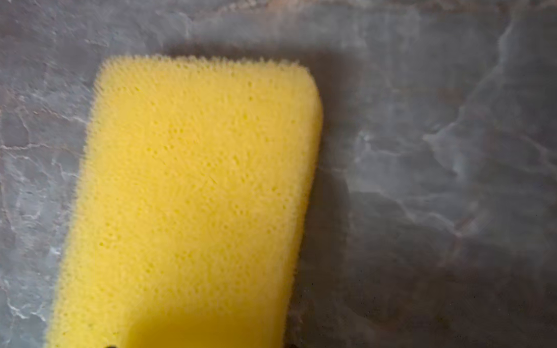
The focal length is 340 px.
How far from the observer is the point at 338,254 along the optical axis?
11.2 cm

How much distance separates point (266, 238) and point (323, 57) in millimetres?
61

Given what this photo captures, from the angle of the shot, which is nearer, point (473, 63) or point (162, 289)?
point (162, 289)

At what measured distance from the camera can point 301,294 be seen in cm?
11.2

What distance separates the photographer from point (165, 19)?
0.131 m

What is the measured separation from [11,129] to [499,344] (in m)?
0.192

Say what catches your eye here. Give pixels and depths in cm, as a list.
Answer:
- sponge [187,218]: 9.4 cm
- floor [506,324]: 10.5 cm

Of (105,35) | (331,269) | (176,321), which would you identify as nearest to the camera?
(176,321)

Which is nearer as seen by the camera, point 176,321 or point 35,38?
point 176,321

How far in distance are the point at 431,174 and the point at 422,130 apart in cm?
1.2

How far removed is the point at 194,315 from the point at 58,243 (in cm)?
7.8

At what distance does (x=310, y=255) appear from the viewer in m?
0.113

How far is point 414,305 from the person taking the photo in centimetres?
10.8

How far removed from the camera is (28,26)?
0.469 feet

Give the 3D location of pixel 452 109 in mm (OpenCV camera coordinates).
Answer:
(47, -17, 113)

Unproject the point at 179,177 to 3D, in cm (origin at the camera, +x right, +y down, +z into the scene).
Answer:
(-2.9, 0.1, 9.6)

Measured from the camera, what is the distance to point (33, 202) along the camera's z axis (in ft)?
0.431

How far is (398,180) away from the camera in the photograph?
113 mm
